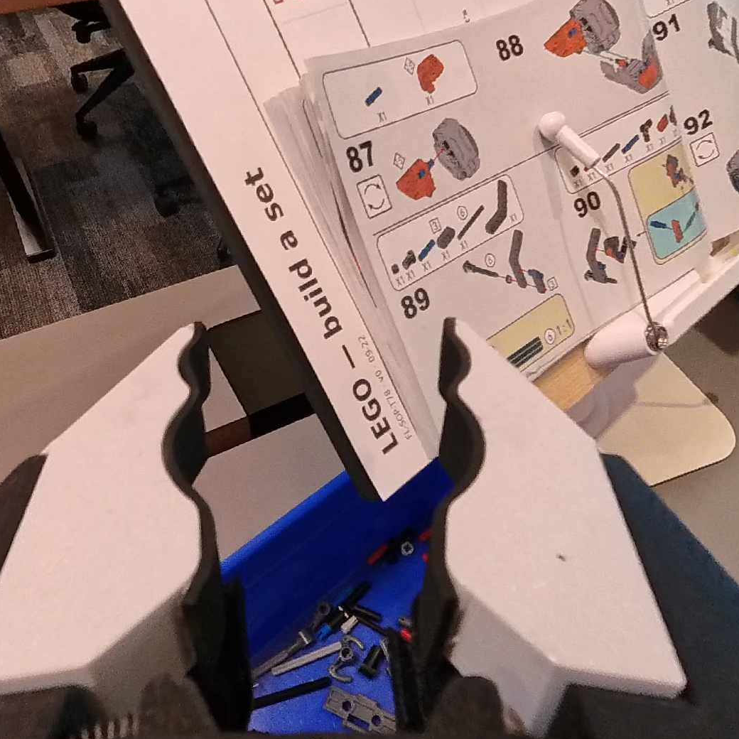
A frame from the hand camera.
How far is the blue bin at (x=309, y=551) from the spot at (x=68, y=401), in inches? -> Approximately 9.4 in.
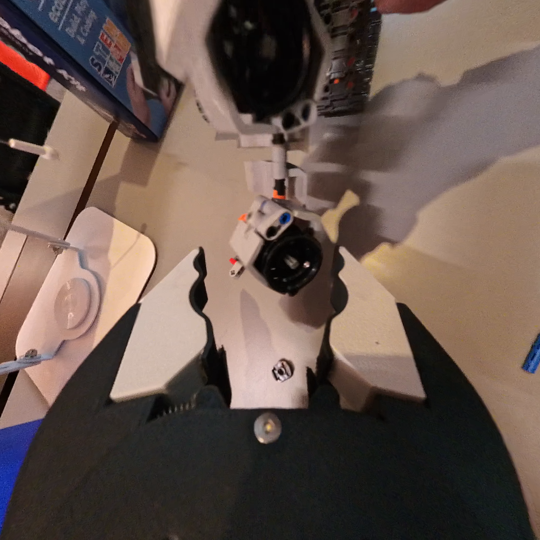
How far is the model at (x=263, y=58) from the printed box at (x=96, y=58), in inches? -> Approximately 9.8 in.
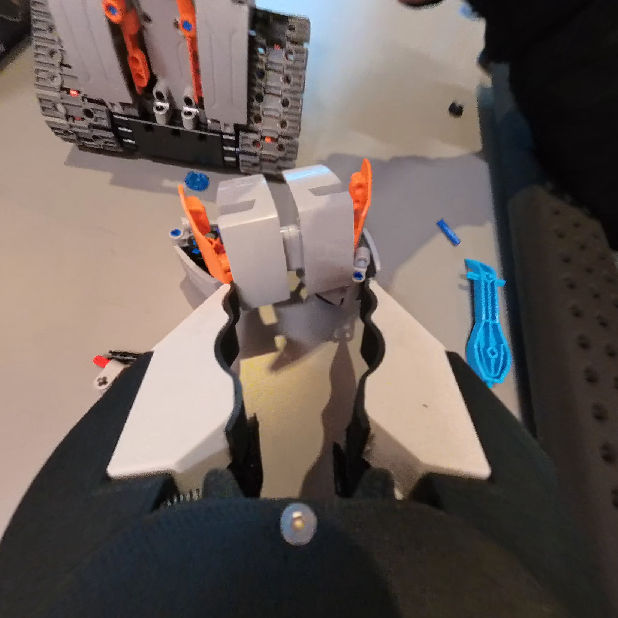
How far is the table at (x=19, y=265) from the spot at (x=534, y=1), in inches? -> Approximately 12.6 in.
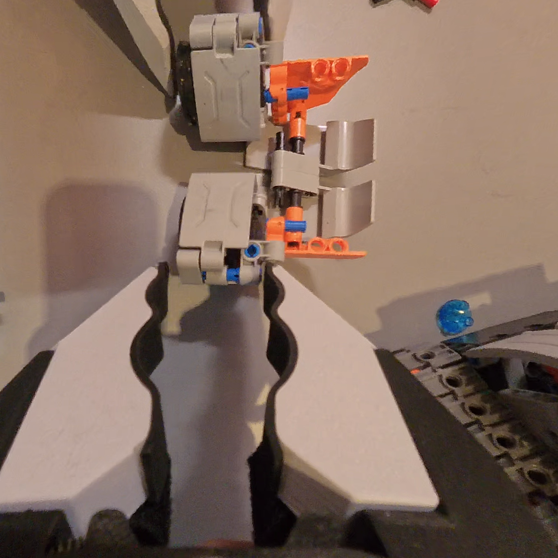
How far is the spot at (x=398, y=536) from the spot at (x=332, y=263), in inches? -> Approximately 5.7 in.
